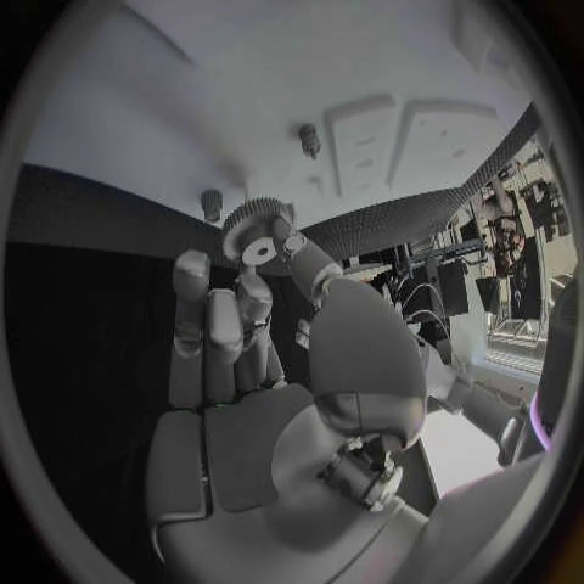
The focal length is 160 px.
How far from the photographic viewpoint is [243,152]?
0.355 ft

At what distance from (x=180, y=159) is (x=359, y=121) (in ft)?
0.439

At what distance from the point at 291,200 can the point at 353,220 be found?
0.159m

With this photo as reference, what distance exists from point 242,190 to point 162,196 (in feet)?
0.265

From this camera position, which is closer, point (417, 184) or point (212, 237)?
point (417, 184)

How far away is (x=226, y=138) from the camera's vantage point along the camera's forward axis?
92 millimetres

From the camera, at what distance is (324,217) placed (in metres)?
0.249

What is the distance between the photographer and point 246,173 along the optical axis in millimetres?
131

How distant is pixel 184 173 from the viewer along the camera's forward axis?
10.6 cm

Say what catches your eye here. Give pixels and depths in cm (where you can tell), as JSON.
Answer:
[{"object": "gear", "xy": [257, 236]}, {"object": "short peg", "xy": [214, 201], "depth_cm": 13.8}]

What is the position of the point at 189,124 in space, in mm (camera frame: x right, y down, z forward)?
(-62, -84, 72)

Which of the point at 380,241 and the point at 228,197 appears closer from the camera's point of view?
the point at 228,197

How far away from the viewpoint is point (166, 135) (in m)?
0.070

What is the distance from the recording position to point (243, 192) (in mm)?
155

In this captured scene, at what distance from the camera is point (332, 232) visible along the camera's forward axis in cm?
33.6

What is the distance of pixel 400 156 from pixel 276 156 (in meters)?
0.119

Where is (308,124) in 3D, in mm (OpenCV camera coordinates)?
(15, -96, 95)

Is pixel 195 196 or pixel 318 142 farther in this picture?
pixel 195 196
